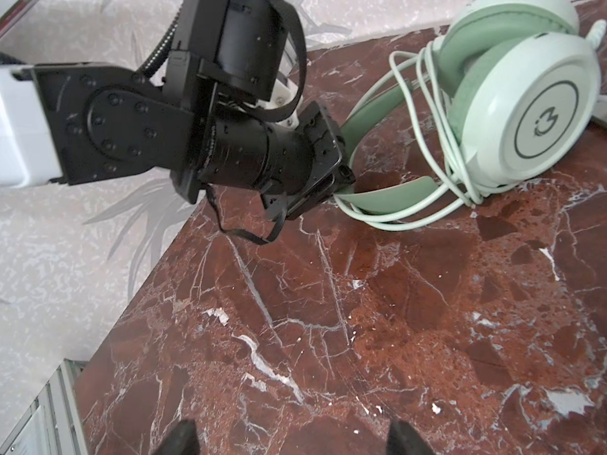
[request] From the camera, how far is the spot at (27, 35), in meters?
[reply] 0.459 meters
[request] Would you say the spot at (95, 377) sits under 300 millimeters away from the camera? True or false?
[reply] False
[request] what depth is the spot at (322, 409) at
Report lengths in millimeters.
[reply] 285 millimeters
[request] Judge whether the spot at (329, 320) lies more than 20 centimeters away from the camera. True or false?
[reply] True
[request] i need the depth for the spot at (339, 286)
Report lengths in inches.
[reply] 13.5 inches
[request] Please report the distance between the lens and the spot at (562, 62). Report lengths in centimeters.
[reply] 23.1 centimeters
